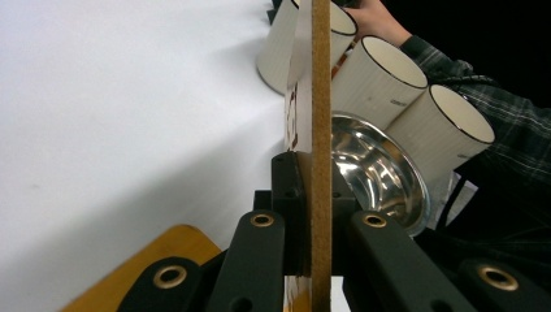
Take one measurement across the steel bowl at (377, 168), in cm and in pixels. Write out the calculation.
True size ~ 13.3 cm
Edge pixels: (343, 113), (417, 233)
Size in pixels = sqrt((417 - 343)**2 + (233 - 113)**2) = 141 px
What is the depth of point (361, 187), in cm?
29.4
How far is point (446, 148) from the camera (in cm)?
28.6
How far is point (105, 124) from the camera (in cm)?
22.4
